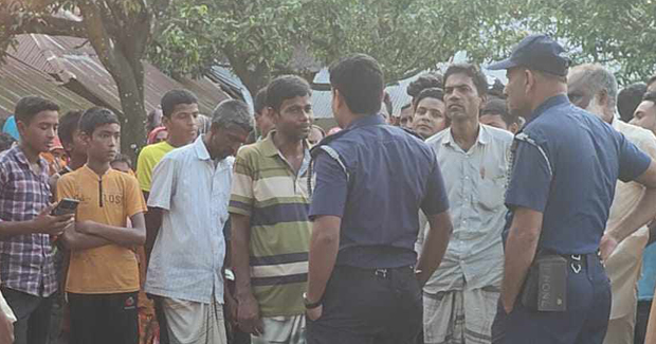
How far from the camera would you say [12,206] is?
6.13 m

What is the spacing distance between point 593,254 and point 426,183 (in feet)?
2.71

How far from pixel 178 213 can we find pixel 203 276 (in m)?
0.39

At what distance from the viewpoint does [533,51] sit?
4998mm

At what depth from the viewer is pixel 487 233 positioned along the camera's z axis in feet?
20.1

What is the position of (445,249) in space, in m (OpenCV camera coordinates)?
(0.56, 0.37, 5.68)

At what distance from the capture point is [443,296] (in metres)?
6.25

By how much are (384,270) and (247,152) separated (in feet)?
3.69

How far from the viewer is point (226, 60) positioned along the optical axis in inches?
1198

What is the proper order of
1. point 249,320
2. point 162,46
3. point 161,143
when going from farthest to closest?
point 162,46
point 161,143
point 249,320

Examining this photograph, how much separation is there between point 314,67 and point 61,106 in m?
10.4

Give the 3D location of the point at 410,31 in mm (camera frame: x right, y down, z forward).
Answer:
(1803, -3108, 26302)

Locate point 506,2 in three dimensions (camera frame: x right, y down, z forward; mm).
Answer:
(3511, -3342, 23635)

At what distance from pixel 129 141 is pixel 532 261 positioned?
30.8 feet

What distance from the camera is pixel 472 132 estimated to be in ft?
20.5

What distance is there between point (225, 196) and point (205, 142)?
0.34 m

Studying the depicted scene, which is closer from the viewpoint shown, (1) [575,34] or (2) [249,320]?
(2) [249,320]

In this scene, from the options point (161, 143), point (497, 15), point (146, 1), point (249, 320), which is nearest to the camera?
point (249, 320)

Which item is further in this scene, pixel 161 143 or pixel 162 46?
pixel 162 46

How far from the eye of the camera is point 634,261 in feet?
19.9

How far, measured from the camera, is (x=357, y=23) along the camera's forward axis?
2366 cm

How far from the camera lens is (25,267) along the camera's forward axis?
241 inches

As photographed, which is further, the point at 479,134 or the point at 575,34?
the point at 575,34
